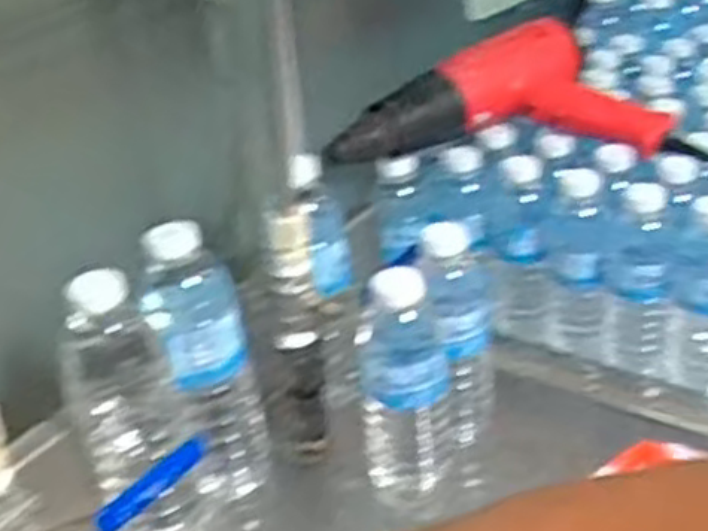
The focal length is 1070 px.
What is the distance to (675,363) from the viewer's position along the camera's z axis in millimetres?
862

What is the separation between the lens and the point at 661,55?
3.625ft

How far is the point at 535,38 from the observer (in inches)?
37.09

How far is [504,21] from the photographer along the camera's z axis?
1.098 metres

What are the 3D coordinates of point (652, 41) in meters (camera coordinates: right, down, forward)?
(0.328, -0.247, 1.157)

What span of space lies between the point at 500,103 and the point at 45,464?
19.29 inches

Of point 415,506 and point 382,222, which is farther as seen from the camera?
point 382,222

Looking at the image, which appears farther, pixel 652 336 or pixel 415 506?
pixel 652 336

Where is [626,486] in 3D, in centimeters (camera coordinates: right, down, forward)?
(7.5, 6.1, 29.0)

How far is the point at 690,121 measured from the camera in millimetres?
943

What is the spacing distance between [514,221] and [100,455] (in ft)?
1.367

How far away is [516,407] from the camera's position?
0.844 meters

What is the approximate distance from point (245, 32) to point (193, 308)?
22.7 centimetres

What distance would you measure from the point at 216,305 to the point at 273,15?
233 millimetres

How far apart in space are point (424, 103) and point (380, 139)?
0.172 ft

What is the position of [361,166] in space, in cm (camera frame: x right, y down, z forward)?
(0.7, -8.6, 93.2)

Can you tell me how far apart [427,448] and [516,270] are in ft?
0.773

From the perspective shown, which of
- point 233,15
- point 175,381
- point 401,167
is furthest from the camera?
point 401,167

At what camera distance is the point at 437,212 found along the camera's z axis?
0.961m

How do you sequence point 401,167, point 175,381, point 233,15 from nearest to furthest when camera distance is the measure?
point 175,381
point 233,15
point 401,167

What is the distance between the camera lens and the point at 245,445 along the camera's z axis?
0.769 meters

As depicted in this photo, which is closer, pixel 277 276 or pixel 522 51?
pixel 277 276

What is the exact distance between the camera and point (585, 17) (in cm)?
119.5
